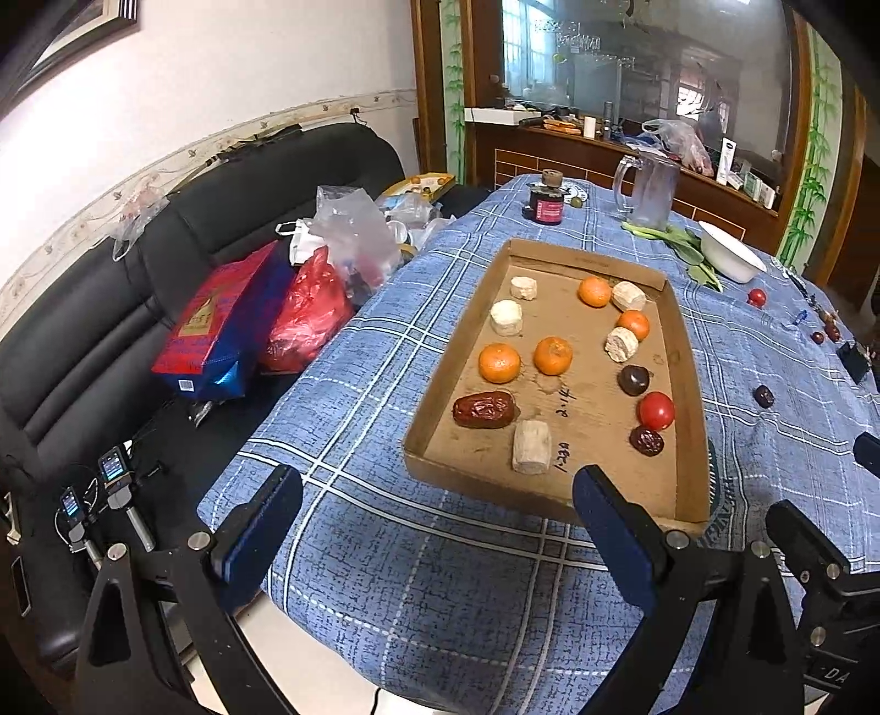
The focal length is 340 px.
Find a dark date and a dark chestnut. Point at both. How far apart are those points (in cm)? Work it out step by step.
Dark date: pixel (484, 411), depth ≈ 23.0 cm
Dark chestnut: pixel (633, 378), depth ≈ 24.6 cm
Offset across the image ≈ 13.1 cm
Depth offset = 24.6 − 23.0 = 1.6 cm
Total distance = √(offset across the image² + depth offset²) = √(13.1² + 1.6²) = 13.2 cm
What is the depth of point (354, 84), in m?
1.06
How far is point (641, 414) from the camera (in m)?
0.23
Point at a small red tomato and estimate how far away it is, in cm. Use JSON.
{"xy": [655, 408], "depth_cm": 22.0}
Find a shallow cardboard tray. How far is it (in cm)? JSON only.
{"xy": [588, 413], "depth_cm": 24.6}
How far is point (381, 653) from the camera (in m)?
0.14
